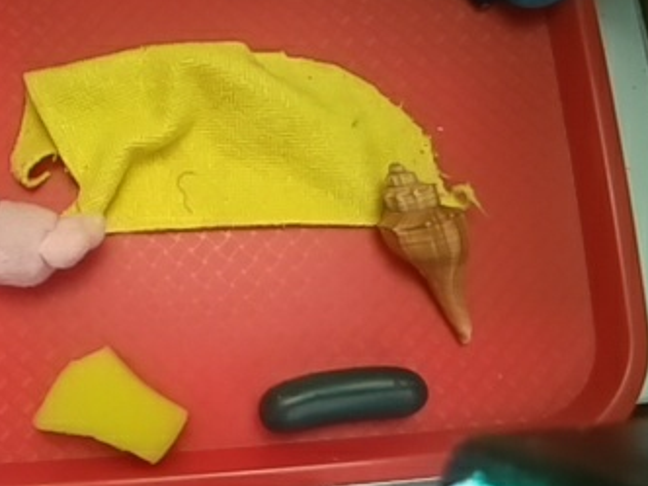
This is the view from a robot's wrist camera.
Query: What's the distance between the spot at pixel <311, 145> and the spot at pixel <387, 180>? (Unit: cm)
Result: ~4 cm
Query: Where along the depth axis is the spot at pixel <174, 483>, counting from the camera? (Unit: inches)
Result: ~10 in
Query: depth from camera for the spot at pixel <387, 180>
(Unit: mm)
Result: ~301 mm
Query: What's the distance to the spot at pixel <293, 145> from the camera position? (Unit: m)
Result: ~0.30 m
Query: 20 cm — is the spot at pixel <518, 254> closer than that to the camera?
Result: nope
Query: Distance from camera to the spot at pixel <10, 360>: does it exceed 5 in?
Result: yep
